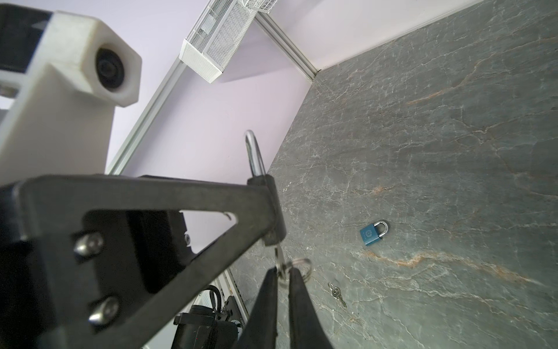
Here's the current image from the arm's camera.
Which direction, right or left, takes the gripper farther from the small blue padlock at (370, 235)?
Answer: Left
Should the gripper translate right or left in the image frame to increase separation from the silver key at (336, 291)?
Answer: Left
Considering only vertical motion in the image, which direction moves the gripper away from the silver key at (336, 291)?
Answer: Up
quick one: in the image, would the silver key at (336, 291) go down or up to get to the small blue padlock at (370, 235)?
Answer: Up
